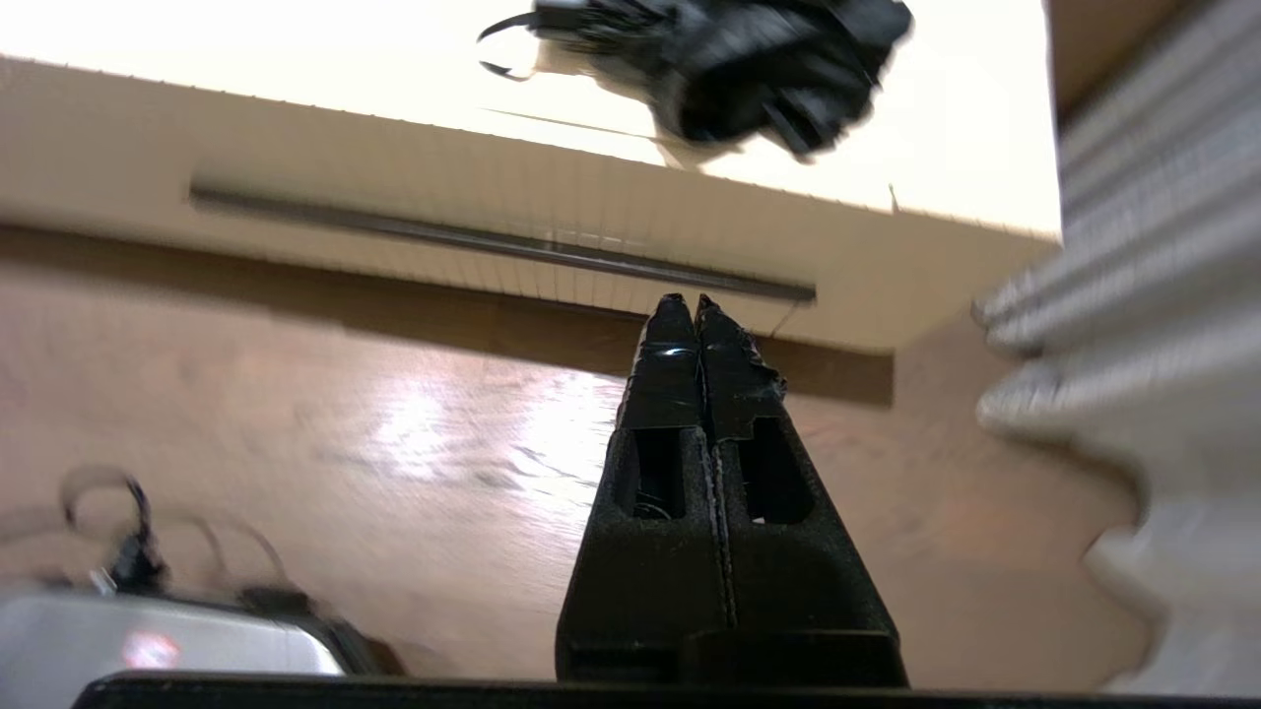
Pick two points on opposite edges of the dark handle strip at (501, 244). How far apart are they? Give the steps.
True span ≈ 58.6 cm
Opposite edges: (189, 194), (815, 296)
Apparent span = √((815 - 189)² + (296 - 194)²) = 634 px
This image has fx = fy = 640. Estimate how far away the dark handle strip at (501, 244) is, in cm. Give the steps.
Depth = focal length × true span / apparent span = 640 × 58.6 / 634 = 59.2 cm
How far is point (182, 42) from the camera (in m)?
0.435
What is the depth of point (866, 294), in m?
0.604
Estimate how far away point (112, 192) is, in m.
0.622
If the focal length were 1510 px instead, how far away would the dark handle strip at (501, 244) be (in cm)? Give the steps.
Depth = focal length × true span / apparent span = 1510 × 58.6 / 634 = 139.6 cm
